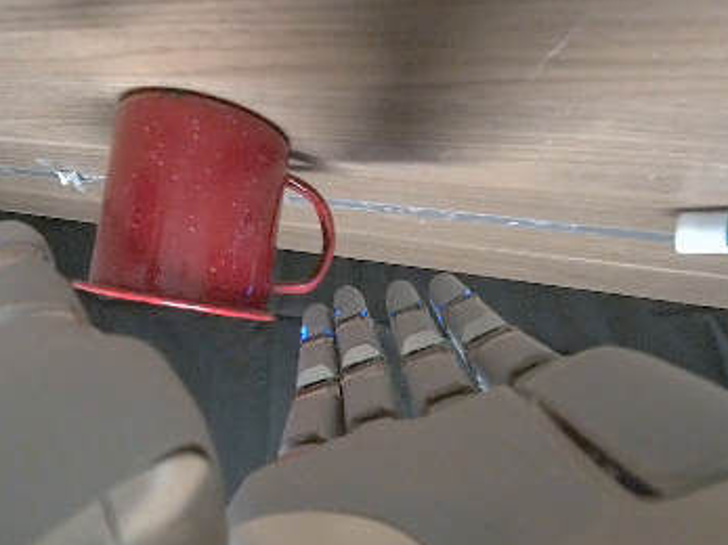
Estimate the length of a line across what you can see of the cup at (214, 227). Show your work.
Actual size ≈ 7.8 cm
Opposite edges: (194, 310), (243, 107)
Size in pixels = √((243 − 194)² + (310 − 107)²) = 209 px
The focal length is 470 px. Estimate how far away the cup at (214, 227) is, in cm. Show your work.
Depth = focal length × actual size / size in pixels = 470 × 7.8 / 209 = 17.5 cm
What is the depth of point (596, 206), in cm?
23.8
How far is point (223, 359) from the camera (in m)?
0.633
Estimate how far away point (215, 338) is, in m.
0.638
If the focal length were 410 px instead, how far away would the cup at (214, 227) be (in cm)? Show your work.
Depth = focal length × actual size / size in pixels = 410 × 7.8 / 209 = 15.3 cm
